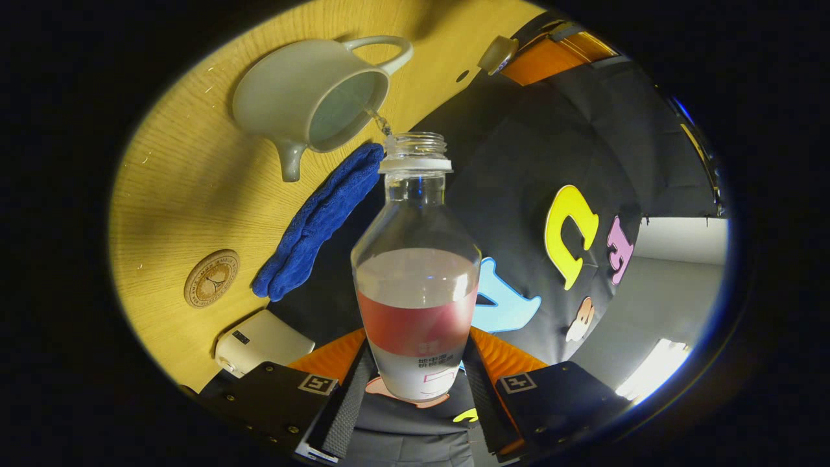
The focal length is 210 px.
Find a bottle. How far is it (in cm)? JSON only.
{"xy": [416, 253], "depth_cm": 7.4}
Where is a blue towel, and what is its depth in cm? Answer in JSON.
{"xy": [329, 205], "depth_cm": 30.9}
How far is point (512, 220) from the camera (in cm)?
48.8
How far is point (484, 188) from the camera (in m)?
0.477
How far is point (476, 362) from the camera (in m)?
0.087
